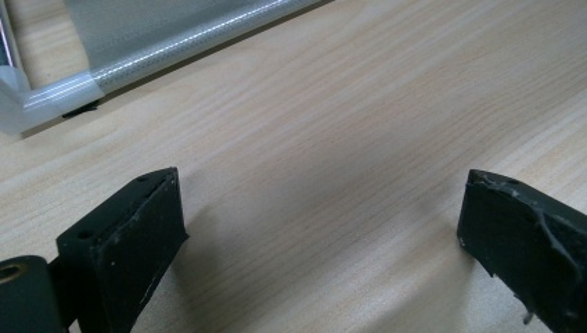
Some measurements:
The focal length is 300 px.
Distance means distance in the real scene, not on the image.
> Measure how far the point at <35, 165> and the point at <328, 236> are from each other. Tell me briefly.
It's about 0.111 m.
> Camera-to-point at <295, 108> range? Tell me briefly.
I'd say 0.123 m.
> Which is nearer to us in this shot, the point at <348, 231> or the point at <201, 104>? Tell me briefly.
The point at <348, 231>, by the look of it.
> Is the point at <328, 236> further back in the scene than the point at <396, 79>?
No
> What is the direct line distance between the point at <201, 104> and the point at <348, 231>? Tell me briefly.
approx 0.077 m
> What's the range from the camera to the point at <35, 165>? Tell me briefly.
Around 0.111 m.
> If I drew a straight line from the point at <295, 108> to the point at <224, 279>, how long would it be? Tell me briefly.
That's roughly 0.069 m.
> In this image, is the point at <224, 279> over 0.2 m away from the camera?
No
